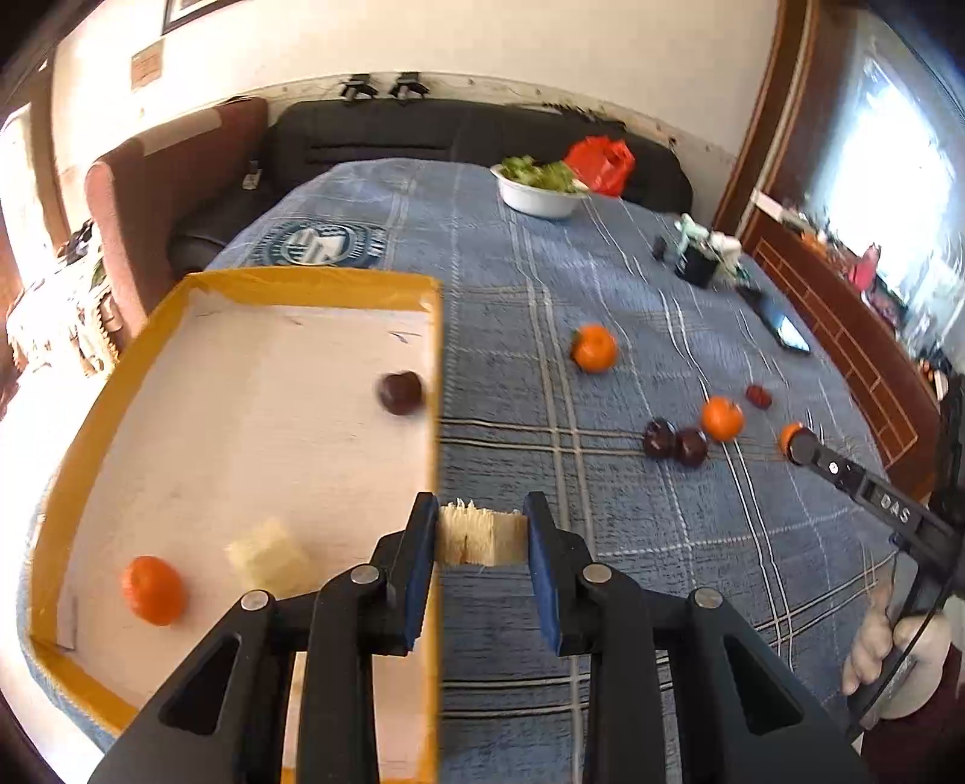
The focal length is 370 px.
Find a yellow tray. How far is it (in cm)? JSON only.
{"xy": [279, 289], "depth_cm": 26.5}
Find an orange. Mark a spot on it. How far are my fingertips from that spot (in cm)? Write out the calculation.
Where the fingertips would meet: at (480, 502), depth ~ 13.1 cm
Orange: at (594, 350), depth ~ 27.1 cm
Ahead = object depth - fingertip depth = 27.1 - 13.1 = 14.0 cm
Right of the fingertips ~ 8.7 cm
Down from the fingertips ~ -7.7 cm
Distance = sqrt(ahead**2 + right**2 + down**2) = sqrt(14.0**2 + 8.7**2 + (-7.7)**2) = 18.2 cm
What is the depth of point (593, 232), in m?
0.498
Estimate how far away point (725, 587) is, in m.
0.179
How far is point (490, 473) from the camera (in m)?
0.217
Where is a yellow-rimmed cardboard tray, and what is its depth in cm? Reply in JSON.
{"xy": [239, 412], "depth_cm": 20.8}
